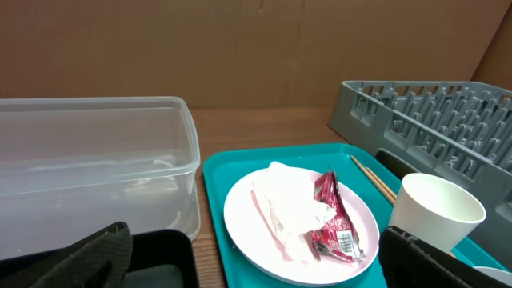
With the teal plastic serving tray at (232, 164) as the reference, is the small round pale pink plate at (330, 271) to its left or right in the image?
right
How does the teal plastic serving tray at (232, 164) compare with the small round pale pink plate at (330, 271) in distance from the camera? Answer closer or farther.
farther
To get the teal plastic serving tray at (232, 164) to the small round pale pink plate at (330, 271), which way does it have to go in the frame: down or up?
down
